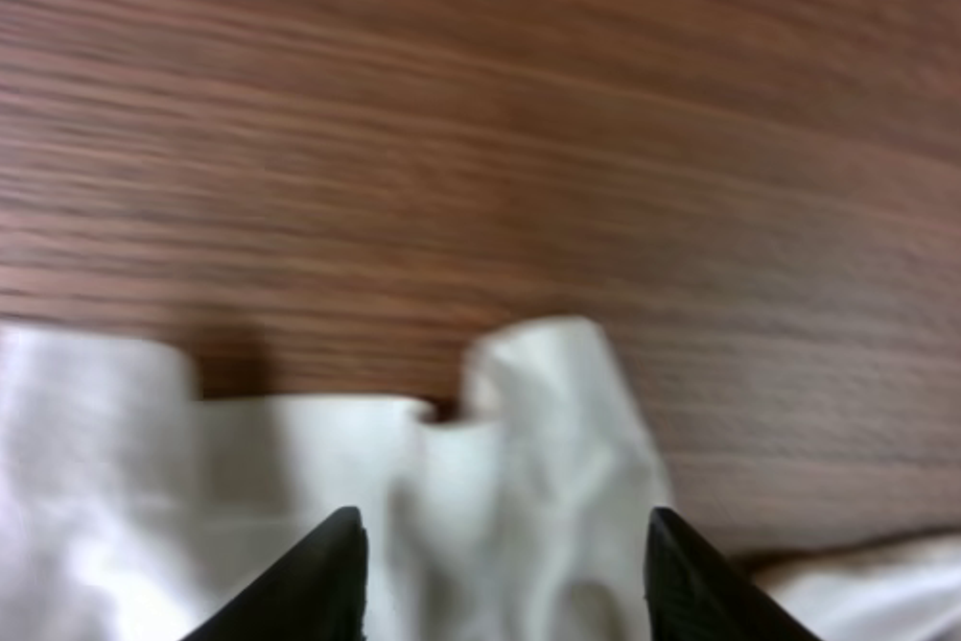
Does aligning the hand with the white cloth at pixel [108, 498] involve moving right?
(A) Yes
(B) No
B
